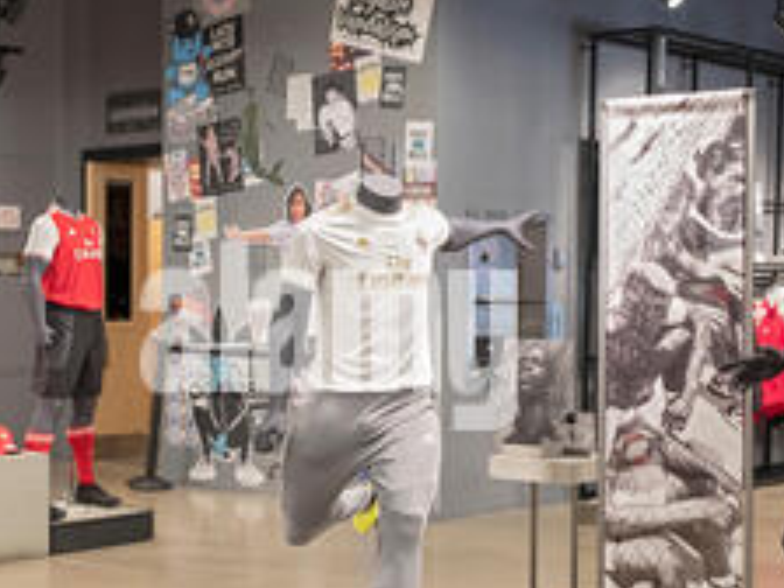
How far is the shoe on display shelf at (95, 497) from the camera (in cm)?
878.1
